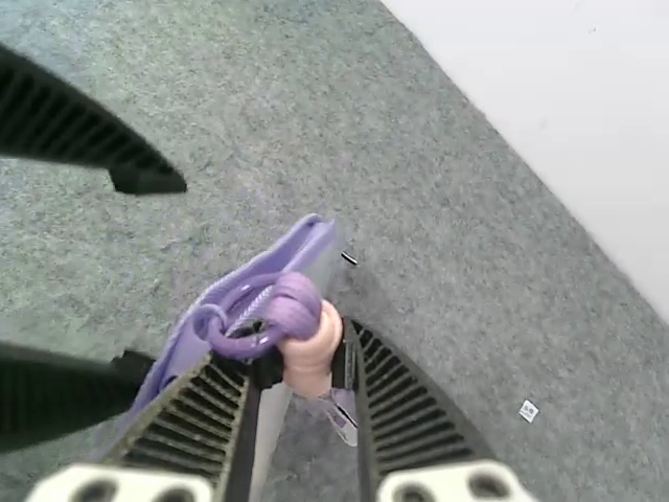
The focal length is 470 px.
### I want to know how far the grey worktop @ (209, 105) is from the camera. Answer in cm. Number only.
42.2

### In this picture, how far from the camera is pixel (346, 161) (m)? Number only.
0.431

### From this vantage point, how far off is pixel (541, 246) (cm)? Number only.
44.3

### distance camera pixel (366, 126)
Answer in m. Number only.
0.453

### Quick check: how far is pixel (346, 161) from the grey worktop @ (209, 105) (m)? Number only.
0.132

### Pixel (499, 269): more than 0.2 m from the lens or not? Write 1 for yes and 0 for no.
1

